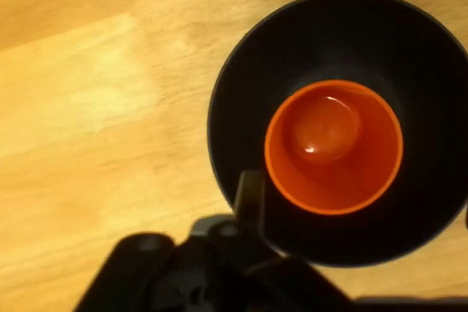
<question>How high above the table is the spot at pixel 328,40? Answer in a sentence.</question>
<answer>Relative to the table, the height of the spot at pixel 328,40 is 0.021 meters.</answer>
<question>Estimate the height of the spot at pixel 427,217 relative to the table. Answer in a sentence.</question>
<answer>The spot at pixel 427,217 is 0.050 meters above the table.</answer>
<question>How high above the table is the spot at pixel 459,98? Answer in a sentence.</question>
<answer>The spot at pixel 459,98 is 0.050 meters above the table.</answer>
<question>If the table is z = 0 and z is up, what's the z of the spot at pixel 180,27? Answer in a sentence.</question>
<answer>The spot at pixel 180,27 is 0.000 meters above the table.</answer>
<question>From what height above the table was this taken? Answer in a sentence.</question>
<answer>The lens's height over the table is 0.359 meters.</answer>
